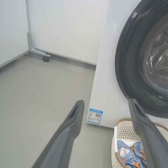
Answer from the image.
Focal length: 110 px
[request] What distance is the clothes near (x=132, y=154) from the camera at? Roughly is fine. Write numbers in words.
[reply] Forty-three centimetres.
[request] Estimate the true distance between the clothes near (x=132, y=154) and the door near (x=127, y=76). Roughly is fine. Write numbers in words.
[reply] Thirty-one centimetres.
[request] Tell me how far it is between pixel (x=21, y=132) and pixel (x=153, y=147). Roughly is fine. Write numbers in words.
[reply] Sixty-two centimetres.
